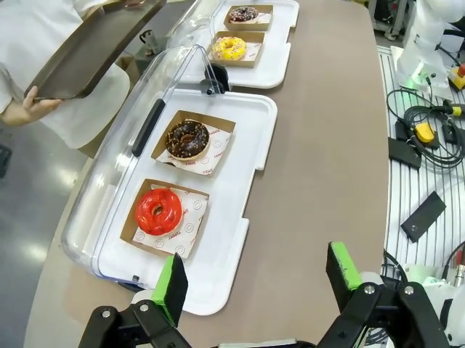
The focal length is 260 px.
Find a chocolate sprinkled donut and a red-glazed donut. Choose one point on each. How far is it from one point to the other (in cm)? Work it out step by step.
Chocolate sprinkled donut: at (187, 138), depth ≈ 53.7 cm
Red-glazed donut: at (158, 209), depth ≈ 47.4 cm
Offset across the image ≈ 14.9 cm
Depth offset = 53.7 - 47.4 = 6.3 cm
Distance = √(offset across the image² + depth offset²) = √(14.9² + 6.3²) = 16.2 cm
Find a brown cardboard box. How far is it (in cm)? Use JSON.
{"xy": [129, 228], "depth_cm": 47.5}
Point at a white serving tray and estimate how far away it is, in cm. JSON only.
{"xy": [211, 264], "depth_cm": 43.8}
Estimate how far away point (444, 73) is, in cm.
64.3
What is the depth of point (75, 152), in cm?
180.8
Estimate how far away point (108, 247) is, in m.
0.468
